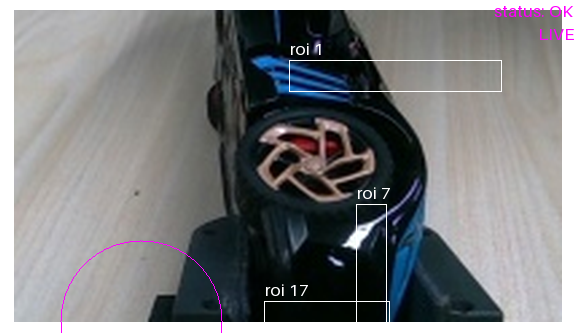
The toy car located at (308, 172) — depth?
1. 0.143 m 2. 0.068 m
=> 2. 0.068 m
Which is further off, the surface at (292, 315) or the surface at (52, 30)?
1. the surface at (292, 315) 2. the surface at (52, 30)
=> 2. the surface at (52, 30)
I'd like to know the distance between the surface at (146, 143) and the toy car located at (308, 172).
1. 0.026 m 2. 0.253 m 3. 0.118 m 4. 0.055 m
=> 3. 0.118 m
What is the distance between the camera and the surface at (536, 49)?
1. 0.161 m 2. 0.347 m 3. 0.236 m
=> 3. 0.236 m
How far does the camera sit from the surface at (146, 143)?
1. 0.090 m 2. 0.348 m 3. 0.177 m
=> 3. 0.177 m
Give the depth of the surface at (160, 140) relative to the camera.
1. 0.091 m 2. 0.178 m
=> 2. 0.178 m
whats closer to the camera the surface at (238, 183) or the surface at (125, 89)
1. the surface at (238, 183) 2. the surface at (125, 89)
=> 1. the surface at (238, 183)
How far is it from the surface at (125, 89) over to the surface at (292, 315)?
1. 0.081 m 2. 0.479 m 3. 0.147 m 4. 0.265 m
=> 3. 0.147 m
